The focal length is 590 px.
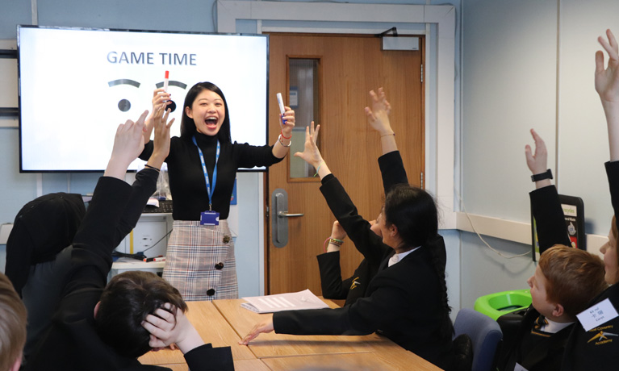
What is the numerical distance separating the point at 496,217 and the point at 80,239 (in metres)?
3.00

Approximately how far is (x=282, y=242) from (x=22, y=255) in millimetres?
2262

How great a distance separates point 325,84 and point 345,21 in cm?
45

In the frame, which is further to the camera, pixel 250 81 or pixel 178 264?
pixel 250 81

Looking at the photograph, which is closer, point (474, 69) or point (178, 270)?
point (178, 270)

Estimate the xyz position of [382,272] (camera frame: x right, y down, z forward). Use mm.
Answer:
(242, 286, 1945)

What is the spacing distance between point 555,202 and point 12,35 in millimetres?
3258

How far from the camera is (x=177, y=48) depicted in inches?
145

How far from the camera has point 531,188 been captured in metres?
3.48

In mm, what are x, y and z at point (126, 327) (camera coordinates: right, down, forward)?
(-420, 325, 1354)

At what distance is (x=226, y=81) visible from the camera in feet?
12.3

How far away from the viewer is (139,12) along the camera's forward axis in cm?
382

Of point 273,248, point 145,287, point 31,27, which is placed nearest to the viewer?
point 145,287

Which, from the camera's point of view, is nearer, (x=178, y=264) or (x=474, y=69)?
(x=178, y=264)

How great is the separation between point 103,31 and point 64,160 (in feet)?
2.69

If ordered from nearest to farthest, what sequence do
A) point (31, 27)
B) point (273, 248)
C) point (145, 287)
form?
point (145, 287) → point (31, 27) → point (273, 248)

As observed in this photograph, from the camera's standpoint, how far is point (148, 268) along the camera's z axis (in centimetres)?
347

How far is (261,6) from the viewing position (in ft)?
12.9

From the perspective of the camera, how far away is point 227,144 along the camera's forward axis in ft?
9.91

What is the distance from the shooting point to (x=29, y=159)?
3.51 meters

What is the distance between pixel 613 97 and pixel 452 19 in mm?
2818

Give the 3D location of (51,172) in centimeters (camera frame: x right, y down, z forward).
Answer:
(-159, -8, 364)

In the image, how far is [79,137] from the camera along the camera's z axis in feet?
11.7
